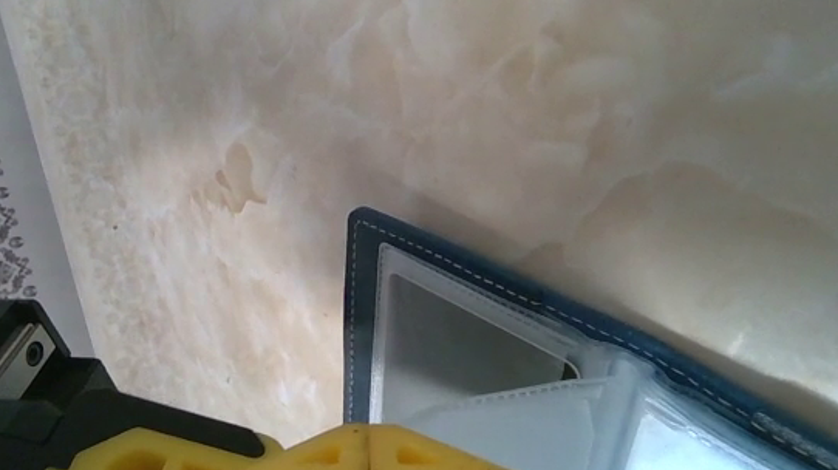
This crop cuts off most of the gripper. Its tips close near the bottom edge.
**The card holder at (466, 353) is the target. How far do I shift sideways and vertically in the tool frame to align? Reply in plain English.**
To center the card holder at (466, 353) on the tool axis, the gripper moves 25 millimeters to the right and 27 millimeters down.

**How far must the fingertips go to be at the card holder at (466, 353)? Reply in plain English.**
The gap between the jaw tips and the card holder at (466, 353) is about 71 millimeters.

